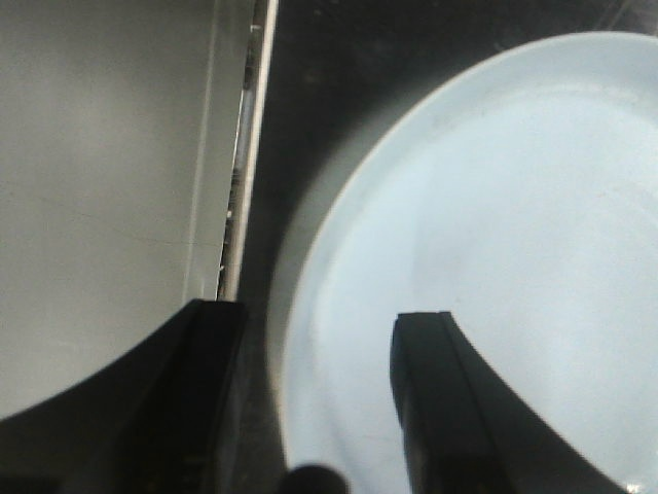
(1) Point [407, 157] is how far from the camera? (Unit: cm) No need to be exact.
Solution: 15 cm
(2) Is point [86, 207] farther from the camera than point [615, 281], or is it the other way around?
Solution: Point [86, 207]
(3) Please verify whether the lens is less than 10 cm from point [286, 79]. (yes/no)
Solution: No
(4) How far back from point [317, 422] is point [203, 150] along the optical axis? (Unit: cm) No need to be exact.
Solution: 72 cm
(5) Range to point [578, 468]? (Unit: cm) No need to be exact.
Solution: 7 cm
